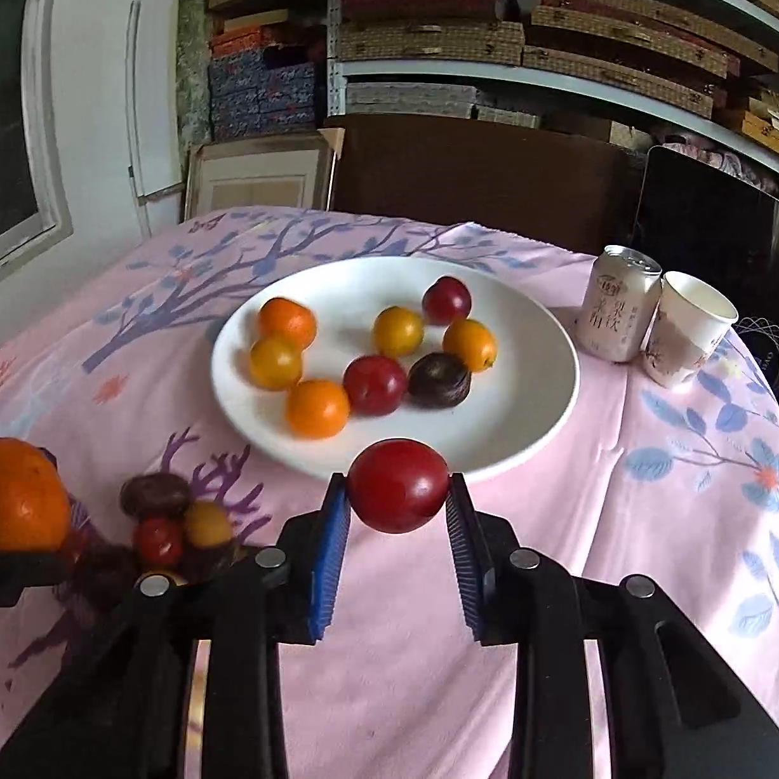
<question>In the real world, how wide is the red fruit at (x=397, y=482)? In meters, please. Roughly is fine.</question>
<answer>0.03 m</answer>
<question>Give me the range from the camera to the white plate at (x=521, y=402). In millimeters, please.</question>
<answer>252 mm</answer>
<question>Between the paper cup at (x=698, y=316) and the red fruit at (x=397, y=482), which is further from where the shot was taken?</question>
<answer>the paper cup</answer>
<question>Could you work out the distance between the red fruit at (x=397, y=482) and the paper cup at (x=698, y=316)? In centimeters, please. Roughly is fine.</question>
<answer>26 cm</answer>
